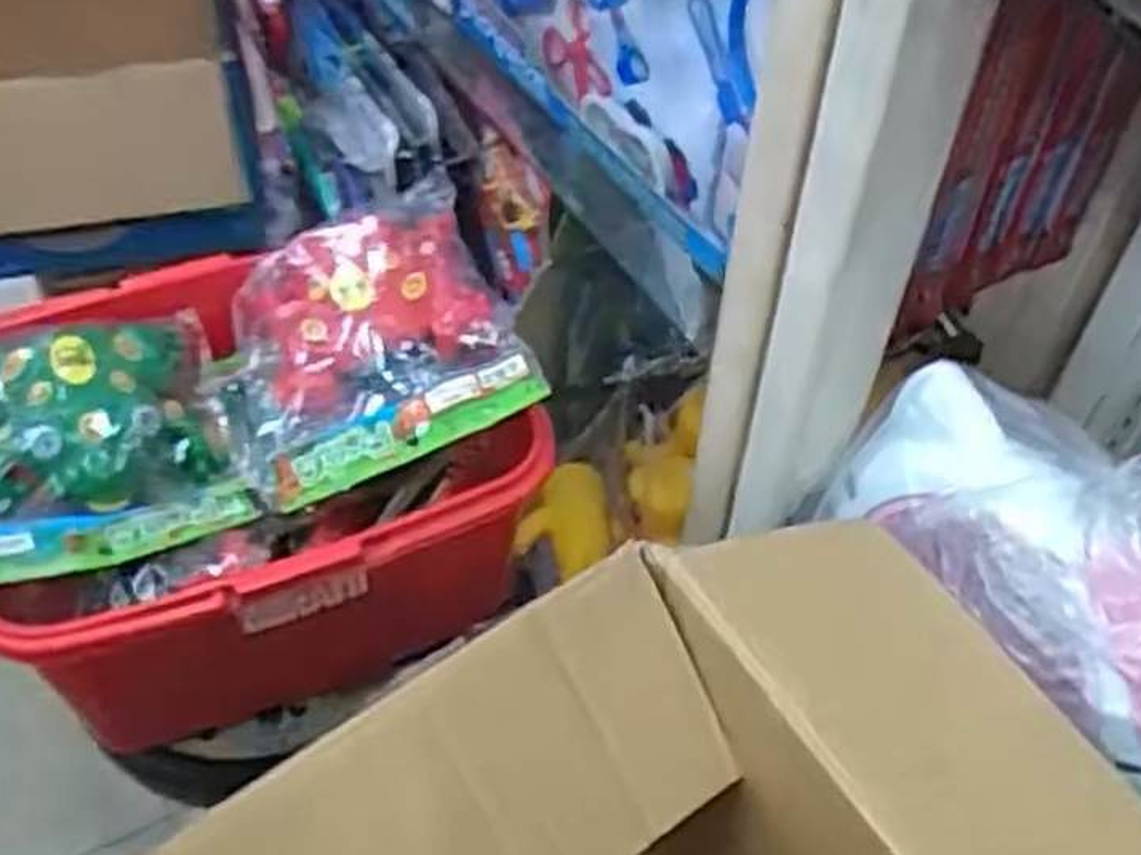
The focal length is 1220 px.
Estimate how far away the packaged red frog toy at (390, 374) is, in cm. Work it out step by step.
Edges: (240, 466), (523, 339)
Actual size ~ 21.5 cm
Size in the image = sqrt((523 - 240)**2 + (466 - 339)**2) = 310 px
Distance = focal length * actual size / size in the image = 1220 * 21.5 / 310 = 84.6 cm
